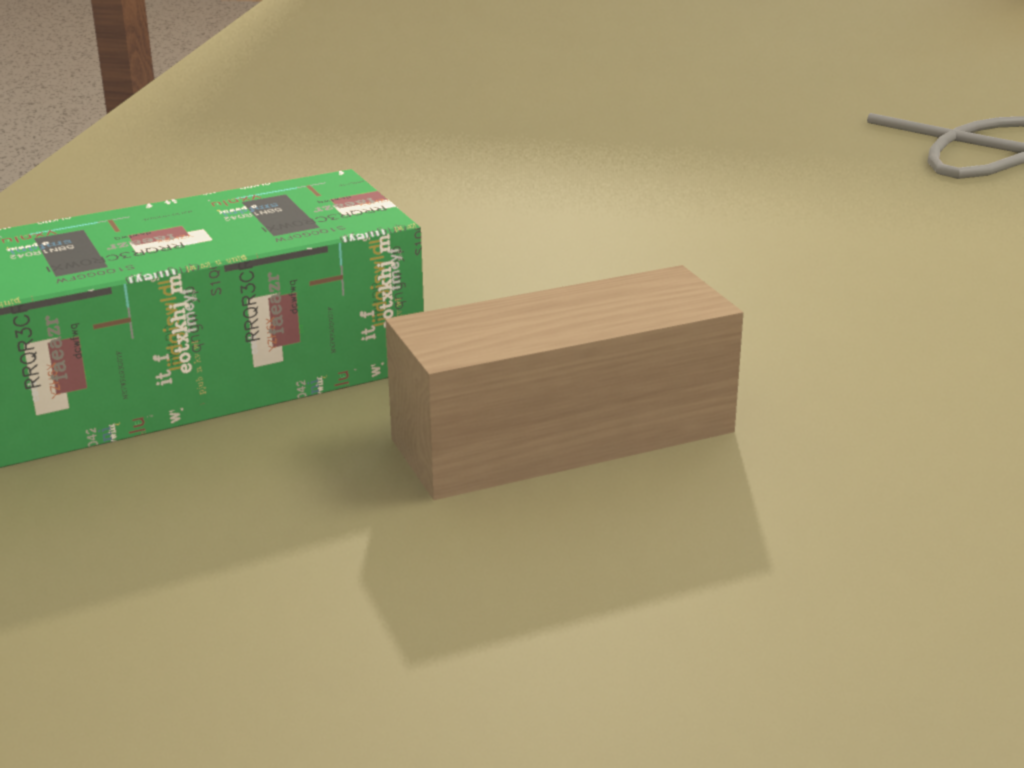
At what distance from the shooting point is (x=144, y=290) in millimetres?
353

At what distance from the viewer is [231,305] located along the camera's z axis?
14.36 inches

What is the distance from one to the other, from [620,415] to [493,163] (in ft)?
0.686

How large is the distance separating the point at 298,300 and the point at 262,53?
1.072ft

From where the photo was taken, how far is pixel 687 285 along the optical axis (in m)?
0.367

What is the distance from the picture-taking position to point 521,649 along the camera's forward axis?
0.295m

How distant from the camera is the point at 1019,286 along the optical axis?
1.456 ft

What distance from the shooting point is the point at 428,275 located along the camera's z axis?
1.488ft

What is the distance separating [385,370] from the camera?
1.289 ft

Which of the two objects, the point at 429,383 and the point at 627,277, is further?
the point at 627,277

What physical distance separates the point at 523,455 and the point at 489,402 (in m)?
0.018

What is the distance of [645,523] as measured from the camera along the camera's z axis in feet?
1.095

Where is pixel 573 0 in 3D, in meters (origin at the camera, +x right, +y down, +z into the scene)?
(0.031, -0.191, 0.749)

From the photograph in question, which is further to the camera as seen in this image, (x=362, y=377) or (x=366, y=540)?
(x=362, y=377)

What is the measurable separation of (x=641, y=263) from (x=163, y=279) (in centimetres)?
16.2

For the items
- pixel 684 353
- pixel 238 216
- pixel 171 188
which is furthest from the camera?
pixel 171 188

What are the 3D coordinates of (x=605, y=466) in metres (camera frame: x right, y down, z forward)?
(0.022, 0.020, 0.355)

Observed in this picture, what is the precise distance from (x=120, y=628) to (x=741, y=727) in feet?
0.408

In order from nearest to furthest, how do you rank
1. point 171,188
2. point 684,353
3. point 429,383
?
point 429,383 < point 684,353 < point 171,188

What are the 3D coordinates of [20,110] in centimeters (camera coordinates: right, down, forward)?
(-90.1, -50.1, 275.3)

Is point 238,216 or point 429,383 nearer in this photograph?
point 429,383

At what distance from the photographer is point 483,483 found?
0.346 metres

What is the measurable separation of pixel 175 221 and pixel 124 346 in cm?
4.2
